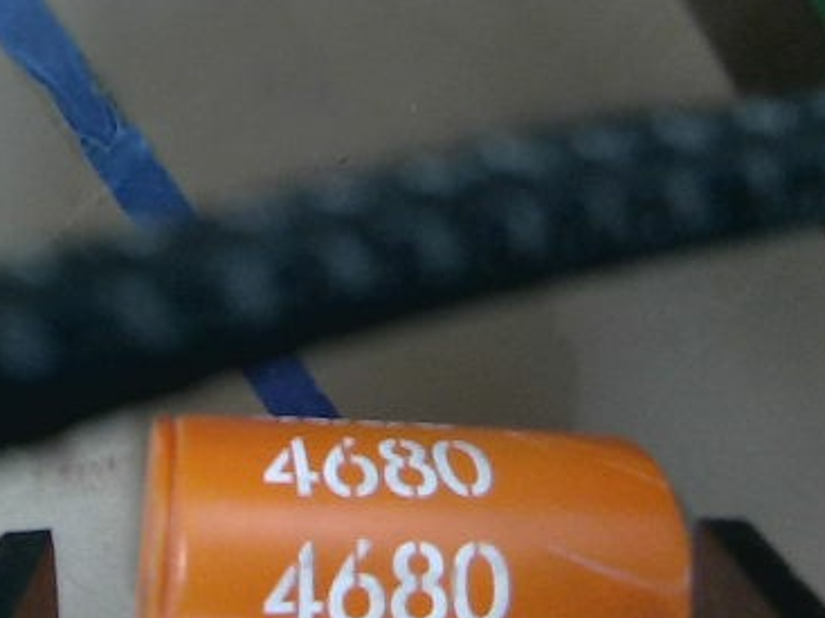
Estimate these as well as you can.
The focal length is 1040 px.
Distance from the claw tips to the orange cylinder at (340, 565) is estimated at 34 millimetres.
